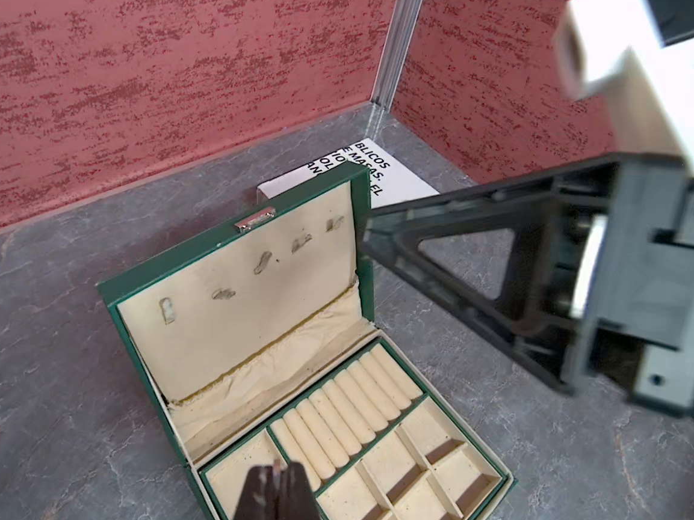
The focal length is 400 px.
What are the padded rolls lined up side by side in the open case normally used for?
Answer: They are normally used for holding rings in the slots between them.
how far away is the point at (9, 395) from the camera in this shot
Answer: about 14.2 in
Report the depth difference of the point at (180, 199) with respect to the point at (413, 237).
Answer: about 16.2 in
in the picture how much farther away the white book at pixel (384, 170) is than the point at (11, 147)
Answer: about 7.7 in
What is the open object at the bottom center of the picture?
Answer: It is a jewelry box with a cream-colored lining.
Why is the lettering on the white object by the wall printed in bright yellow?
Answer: The lettering on the white object is not yellow; it is black.
